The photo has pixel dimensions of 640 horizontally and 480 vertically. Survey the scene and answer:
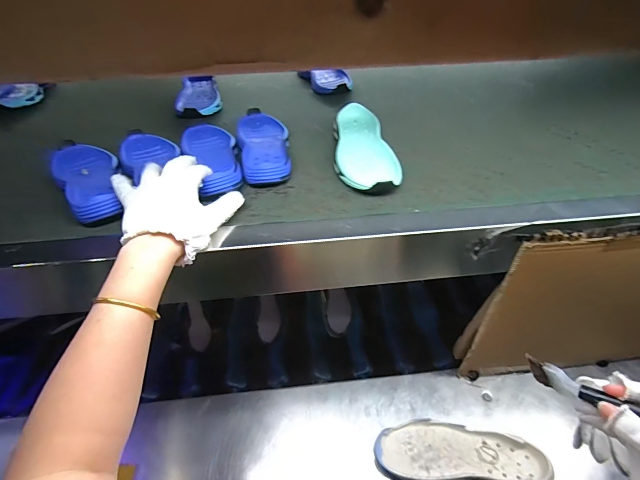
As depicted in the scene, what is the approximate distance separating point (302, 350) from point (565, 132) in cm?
69.0

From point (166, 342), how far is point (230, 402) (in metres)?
0.230

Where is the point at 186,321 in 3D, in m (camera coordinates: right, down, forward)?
(-0.314, 0.191, 0.795)

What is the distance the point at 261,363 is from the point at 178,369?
0.189 meters

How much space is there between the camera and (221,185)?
44.9cm

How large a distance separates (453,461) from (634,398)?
0.356m

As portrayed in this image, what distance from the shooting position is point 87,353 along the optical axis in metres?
0.280

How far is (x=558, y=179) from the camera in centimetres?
49.3

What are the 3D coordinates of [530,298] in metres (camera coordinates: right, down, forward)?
(0.522, 0.145, 0.839)

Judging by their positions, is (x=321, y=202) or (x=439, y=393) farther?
(x=439, y=393)

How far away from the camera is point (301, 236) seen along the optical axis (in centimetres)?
41.1

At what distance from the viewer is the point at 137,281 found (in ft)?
1.045

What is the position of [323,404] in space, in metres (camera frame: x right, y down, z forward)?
(0.007, 0.327, 0.671)

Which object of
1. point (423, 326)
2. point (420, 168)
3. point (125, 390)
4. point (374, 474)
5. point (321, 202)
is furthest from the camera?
point (423, 326)

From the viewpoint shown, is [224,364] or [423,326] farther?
[423,326]

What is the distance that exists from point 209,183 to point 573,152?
57.4 centimetres

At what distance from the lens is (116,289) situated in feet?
1.033

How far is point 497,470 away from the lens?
0.576 metres

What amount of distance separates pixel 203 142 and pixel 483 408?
729 millimetres

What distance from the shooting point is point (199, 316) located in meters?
0.822

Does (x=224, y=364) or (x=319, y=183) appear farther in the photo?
(x=224, y=364)

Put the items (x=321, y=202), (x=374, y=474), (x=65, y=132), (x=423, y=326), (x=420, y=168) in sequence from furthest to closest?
(x=423, y=326)
(x=65, y=132)
(x=374, y=474)
(x=420, y=168)
(x=321, y=202)

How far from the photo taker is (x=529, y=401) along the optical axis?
2.261ft
